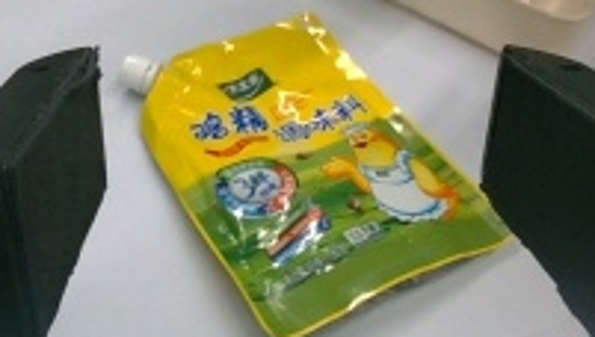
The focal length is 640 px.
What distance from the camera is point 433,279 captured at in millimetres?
323

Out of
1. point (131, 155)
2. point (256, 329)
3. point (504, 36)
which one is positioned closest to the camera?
point (256, 329)

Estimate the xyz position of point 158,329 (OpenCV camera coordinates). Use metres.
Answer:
(-0.061, 0.070, 0.283)

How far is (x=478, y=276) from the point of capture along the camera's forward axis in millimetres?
330

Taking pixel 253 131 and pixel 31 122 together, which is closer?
pixel 31 122

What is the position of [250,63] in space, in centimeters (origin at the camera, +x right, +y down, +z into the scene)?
(-3.0, -6.6, 39.9)

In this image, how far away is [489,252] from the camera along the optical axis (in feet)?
1.115

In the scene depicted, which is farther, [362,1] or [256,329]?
[362,1]

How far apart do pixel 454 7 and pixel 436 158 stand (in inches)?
5.49

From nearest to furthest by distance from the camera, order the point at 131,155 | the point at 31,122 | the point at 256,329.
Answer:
the point at 31,122 → the point at 256,329 → the point at 131,155

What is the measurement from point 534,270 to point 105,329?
0.212 m

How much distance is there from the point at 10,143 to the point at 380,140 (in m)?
0.296

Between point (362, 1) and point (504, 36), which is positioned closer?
point (504, 36)

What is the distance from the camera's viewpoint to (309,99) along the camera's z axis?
38.6 cm

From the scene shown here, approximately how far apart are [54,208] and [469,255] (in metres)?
0.264

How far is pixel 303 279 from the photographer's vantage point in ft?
0.947

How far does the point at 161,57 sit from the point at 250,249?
0.554 ft

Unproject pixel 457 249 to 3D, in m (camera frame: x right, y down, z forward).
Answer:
(0.076, 0.038, 0.316)

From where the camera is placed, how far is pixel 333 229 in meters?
0.305

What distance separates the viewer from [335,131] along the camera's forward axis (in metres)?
0.366

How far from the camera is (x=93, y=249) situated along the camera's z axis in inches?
12.01

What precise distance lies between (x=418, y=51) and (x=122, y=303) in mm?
272

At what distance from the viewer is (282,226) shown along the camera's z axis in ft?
1.001
